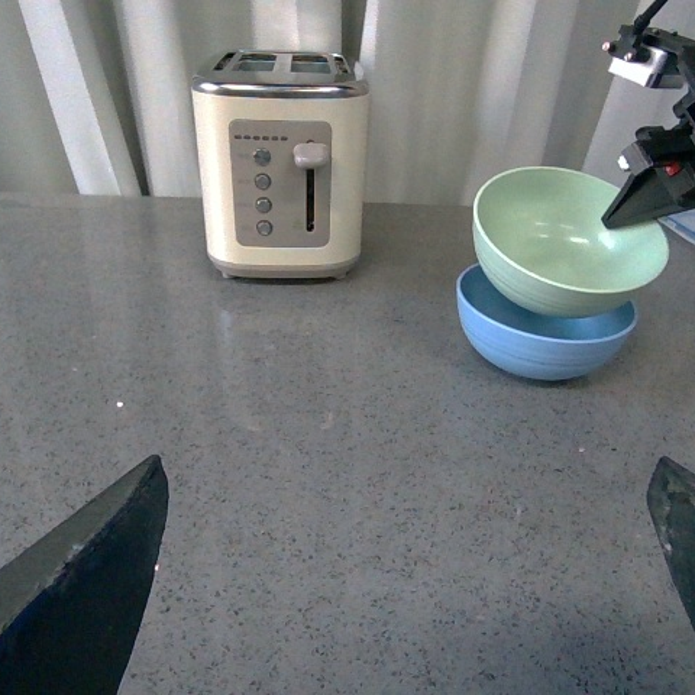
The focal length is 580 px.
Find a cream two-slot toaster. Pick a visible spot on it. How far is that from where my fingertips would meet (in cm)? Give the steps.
Where the fingertips would meet: at (399, 477), depth ≈ 10.2 cm
Cream two-slot toaster: at (280, 115), depth ≈ 46.4 cm
Ahead = object depth - fingertip depth = 46.4 - 10.2 = 36.2 cm
Right of the fingertips ≈ -6.4 cm
Down from the fingertips ≈ -21.5 cm
Straight-line distance = √(ahead² + right² + down²) = √(36.2² + (-6.4)² + (-21.5)²) = 42.6 cm
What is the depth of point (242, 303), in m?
0.529
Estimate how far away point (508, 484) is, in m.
0.349
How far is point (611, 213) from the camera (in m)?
0.432
